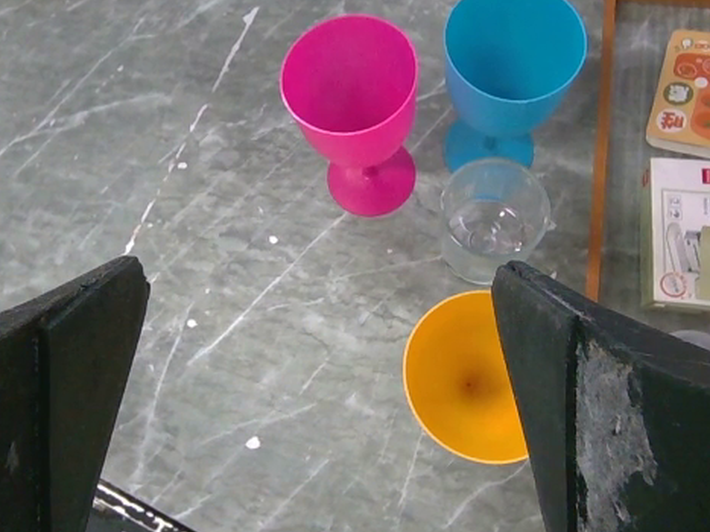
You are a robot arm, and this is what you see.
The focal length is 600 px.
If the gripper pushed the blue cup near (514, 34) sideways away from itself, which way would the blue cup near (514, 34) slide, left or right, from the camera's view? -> right
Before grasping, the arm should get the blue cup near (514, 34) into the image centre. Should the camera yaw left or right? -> right
